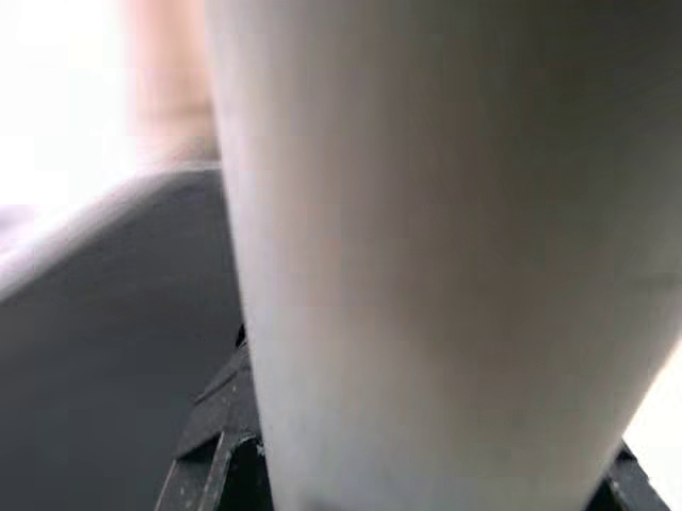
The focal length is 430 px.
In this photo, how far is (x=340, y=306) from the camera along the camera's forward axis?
0.157 feet

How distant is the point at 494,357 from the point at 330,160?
2.7 cm

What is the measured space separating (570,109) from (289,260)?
0.031m

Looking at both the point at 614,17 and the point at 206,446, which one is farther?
the point at 206,446

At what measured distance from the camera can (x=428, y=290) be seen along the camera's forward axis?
4.5cm

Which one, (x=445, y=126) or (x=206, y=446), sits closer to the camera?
(x=445, y=126)

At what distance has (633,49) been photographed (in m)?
0.037

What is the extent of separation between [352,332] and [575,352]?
0.024 m

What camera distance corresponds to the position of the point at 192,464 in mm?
61

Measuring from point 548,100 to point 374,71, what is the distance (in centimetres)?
1.5

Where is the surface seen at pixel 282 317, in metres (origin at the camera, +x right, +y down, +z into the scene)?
(-0.007, 0.008, 0.052)

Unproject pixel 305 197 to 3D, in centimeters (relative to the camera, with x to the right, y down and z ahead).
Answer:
(-0.4, -0.5, 4.5)

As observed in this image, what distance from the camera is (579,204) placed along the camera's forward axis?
0.041 m

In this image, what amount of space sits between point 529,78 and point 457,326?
0.025 metres

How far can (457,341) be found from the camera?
0.047m

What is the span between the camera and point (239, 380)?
71 mm

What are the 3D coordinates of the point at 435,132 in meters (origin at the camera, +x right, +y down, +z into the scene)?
(0.009, -0.011, 0.040)

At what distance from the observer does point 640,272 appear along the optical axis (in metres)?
0.044

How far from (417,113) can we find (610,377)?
37 mm

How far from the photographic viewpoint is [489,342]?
0.046 m

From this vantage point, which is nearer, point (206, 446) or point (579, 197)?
point (579, 197)
